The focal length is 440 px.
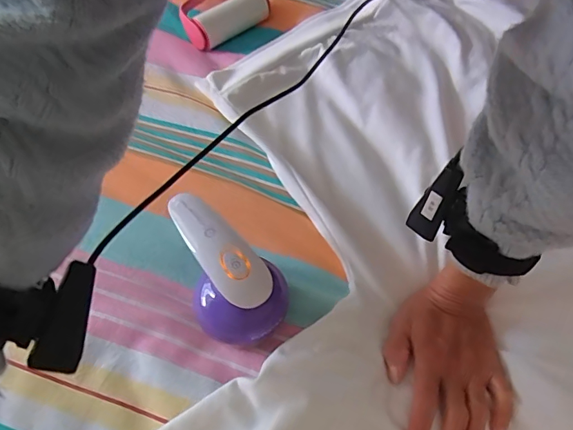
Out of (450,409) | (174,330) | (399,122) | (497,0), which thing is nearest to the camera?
(450,409)

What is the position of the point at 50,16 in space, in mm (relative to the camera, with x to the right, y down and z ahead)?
(-108, -91, 208)

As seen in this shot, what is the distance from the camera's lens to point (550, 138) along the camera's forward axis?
0.247 meters

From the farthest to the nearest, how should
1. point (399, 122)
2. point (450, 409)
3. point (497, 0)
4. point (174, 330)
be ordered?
point (497, 0) → point (399, 122) → point (174, 330) → point (450, 409)

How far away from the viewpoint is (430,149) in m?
0.478

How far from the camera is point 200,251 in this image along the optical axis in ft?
1.177

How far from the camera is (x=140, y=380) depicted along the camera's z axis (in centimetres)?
36.3

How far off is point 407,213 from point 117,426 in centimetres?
32.3

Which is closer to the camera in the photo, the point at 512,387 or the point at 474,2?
the point at 512,387

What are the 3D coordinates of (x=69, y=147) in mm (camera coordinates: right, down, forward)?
(-123, -38, 255)

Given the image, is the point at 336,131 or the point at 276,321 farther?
the point at 336,131

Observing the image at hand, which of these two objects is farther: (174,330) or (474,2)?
(474,2)

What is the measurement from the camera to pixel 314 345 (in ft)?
1.214

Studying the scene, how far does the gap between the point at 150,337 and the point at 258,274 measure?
11.7 centimetres

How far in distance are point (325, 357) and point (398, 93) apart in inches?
12.42

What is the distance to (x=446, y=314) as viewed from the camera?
0.390m

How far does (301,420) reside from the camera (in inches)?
12.71

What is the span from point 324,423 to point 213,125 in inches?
13.66

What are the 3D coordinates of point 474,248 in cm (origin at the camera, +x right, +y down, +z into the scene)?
(14.7, 2.6, 34.6)

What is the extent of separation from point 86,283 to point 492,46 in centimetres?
55.0

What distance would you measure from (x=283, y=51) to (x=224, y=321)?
35.4 cm

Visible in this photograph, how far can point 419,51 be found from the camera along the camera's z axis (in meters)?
0.564

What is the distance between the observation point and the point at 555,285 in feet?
1.299
